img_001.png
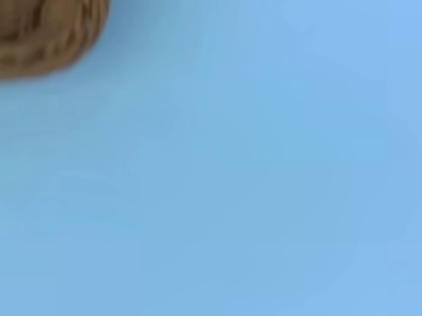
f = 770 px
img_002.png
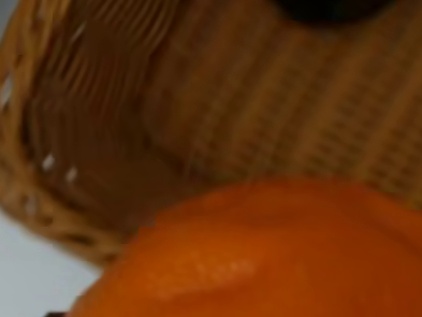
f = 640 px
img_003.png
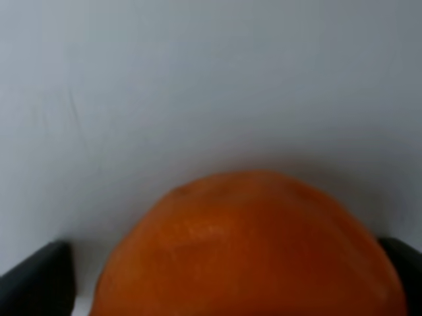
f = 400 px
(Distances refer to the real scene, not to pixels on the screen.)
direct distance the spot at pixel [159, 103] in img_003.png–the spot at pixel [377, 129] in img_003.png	6.8 centimeters.
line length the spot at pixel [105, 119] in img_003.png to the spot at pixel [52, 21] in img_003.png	3.0 centimeters.
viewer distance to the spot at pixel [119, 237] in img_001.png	39.4 centimeters.
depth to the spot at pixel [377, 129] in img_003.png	12.4 centimeters.
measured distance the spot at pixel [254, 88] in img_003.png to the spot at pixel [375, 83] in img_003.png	3.7 centimeters.
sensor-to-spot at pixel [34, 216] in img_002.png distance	21.1 centimeters.
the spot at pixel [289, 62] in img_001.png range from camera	41.8 centimeters.
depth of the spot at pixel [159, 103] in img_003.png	11.9 centimeters.
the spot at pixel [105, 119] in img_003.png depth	12.0 centimeters.
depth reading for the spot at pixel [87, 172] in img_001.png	39.8 centimeters.
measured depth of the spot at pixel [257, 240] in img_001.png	40.1 centimeters.
